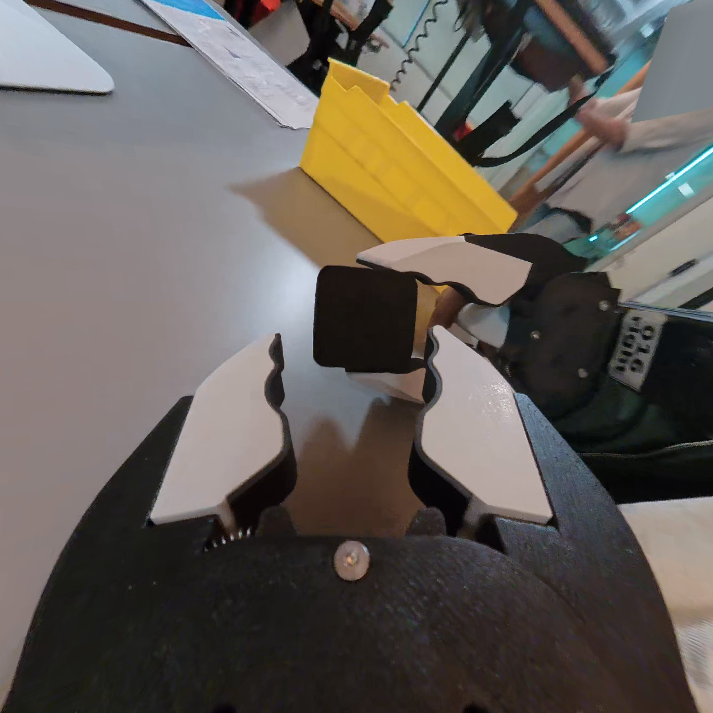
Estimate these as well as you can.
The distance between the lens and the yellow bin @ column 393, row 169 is 31.9 centimeters.
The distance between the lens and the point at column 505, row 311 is 18.3 centimeters.
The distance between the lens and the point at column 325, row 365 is 15.0 centimeters.
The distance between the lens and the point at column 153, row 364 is 14.6 centimeters.
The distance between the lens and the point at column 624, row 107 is 149.0 centimeters.
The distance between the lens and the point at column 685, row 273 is 229.0 centimeters.
